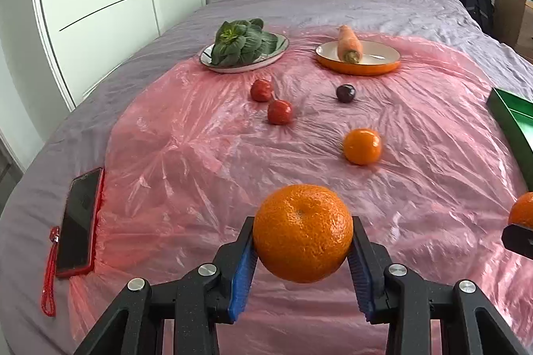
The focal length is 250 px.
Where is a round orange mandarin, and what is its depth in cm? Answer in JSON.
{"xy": [303, 232], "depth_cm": 9.2}
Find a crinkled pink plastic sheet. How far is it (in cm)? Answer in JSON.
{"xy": [204, 178], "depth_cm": 23.9}
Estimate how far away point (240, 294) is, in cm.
7.4
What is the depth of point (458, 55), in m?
0.414
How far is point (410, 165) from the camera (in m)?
0.243
